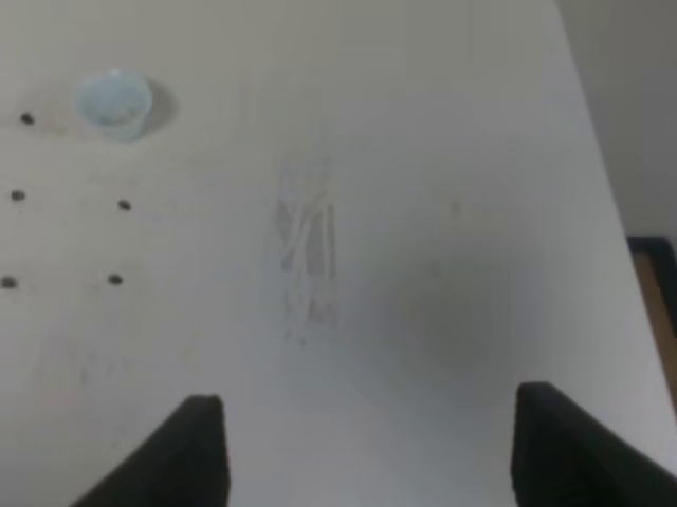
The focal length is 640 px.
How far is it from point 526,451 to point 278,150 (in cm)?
44.2

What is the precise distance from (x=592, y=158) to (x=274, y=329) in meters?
0.321

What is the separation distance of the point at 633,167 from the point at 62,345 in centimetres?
103.6

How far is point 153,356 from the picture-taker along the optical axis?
1.428 feet

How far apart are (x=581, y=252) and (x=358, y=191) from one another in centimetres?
18.7

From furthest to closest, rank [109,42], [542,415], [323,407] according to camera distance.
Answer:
[109,42] → [323,407] → [542,415]

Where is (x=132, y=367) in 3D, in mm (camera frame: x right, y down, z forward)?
(-138, 74, 430)

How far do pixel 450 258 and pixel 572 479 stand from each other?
0.415 metres

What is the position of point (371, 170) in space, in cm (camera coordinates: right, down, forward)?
(2.5, -7.0, 53.1)

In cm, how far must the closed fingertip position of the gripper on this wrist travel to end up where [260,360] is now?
33.2

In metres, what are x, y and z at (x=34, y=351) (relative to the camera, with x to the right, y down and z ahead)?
(-0.201, 0.063, 0.426)

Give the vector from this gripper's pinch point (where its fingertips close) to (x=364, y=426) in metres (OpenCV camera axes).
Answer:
(0.013, 0.085, 0.313)

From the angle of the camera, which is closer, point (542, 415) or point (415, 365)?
point (542, 415)

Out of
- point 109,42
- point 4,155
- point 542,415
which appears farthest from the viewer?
point 109,42

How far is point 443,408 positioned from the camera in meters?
0.447

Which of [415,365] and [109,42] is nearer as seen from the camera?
[415,365]

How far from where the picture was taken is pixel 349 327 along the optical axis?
1.524 ft

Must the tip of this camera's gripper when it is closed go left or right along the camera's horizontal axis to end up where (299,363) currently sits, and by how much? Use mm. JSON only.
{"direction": "left", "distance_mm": 31}

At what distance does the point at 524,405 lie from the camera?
110 millimetres

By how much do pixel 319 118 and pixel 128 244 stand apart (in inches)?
7.52

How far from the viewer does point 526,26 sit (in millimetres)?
633

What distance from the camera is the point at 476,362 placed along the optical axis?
0.466 metres

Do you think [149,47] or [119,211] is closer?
[119,211]

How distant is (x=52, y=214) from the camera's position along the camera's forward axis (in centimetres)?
47.3

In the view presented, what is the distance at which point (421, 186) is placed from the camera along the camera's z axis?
53.1 cm

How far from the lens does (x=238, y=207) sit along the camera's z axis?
49.7cm

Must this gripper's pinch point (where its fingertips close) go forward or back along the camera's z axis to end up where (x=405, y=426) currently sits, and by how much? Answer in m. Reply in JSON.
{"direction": "forward", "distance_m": 0.317}
